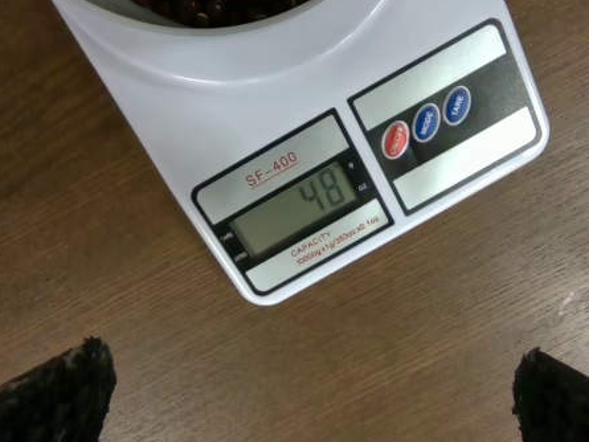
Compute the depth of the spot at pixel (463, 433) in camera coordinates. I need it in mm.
217 millimetres
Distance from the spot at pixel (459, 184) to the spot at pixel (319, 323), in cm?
9.2 centimetres
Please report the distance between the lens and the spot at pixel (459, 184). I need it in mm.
182 millimetres
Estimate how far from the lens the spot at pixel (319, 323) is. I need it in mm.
209 millimetres
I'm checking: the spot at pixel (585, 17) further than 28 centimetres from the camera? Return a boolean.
false
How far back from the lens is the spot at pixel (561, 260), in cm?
20.2 centimetres
